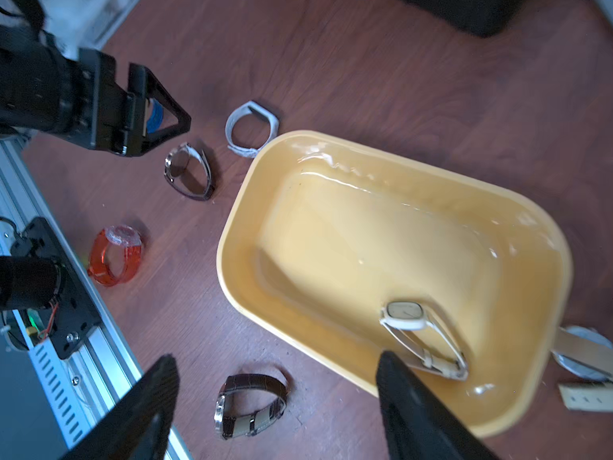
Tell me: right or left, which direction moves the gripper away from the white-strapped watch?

left

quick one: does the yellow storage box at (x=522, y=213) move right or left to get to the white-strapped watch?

left

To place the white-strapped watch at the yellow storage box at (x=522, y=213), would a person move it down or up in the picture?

up

